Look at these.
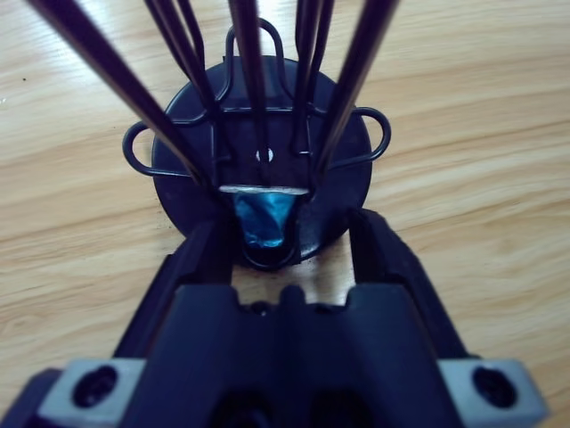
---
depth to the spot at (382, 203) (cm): 14
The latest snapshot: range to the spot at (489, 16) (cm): 16
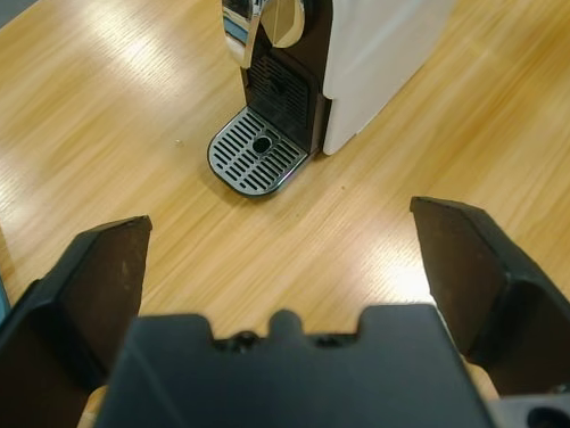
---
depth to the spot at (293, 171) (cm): 33
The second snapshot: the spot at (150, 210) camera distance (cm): 34
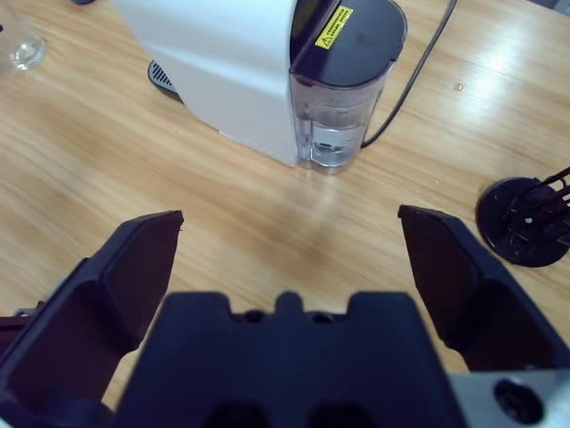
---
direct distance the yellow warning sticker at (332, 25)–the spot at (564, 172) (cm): 26
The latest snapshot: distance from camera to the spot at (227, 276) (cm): 36
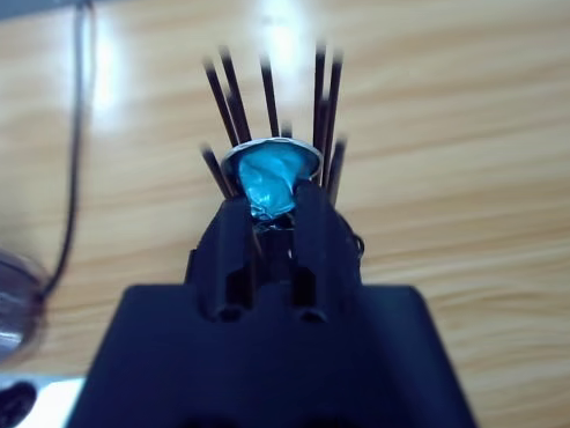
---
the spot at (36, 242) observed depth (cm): 31
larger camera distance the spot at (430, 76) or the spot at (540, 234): spot at (430, 76)
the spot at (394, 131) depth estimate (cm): 34
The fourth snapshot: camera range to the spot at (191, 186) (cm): 33
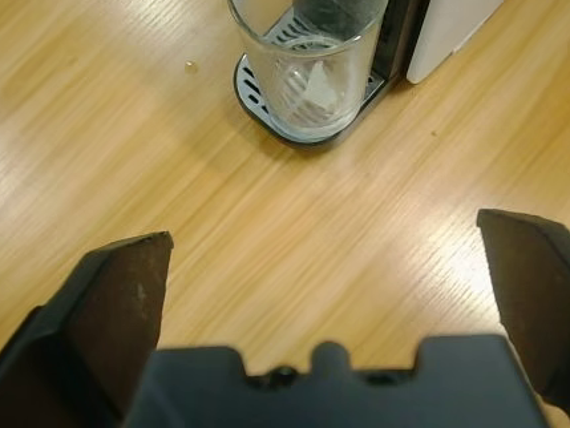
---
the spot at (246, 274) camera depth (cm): 26
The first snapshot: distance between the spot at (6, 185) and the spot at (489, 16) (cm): 29
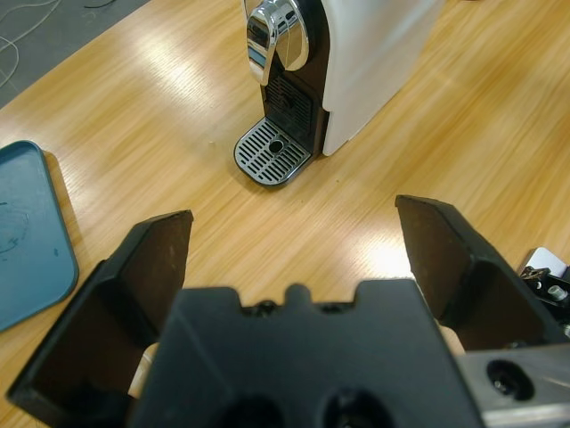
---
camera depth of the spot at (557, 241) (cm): 33
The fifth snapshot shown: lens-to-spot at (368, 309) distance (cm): 25
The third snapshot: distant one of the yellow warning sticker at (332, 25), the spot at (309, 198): spot at (309, 198)
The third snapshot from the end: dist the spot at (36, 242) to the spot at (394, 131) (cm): 36
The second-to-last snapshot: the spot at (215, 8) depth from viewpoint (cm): 32
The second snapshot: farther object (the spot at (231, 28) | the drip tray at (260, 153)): drip tray at (260, 153)
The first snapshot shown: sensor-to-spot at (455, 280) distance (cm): 14
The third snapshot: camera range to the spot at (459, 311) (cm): 8
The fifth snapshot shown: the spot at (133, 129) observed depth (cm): 30
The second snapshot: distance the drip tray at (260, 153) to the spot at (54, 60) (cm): 28
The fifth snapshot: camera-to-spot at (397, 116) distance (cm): 28
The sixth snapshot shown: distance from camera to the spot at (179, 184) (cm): 35
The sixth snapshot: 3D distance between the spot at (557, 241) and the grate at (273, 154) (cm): 38
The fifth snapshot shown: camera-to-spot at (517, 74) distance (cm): 29
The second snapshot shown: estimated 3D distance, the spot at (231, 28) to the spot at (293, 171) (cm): 14
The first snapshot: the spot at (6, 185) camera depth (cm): 13
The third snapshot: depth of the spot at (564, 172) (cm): 28
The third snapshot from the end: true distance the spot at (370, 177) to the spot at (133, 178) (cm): 23
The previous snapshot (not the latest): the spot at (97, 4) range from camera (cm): 33
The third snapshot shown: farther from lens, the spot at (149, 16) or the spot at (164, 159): spot at (164, 159)
